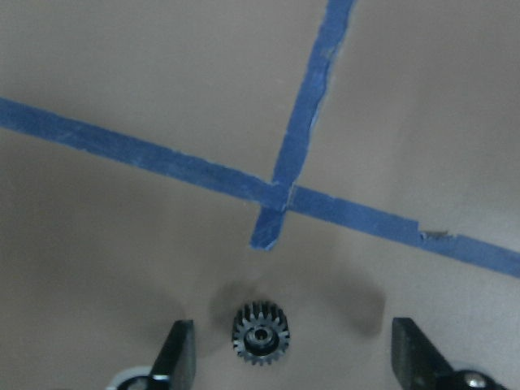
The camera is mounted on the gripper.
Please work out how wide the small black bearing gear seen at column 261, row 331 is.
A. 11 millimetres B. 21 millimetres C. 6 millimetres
B
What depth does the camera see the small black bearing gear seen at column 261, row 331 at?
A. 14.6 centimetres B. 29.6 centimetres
A
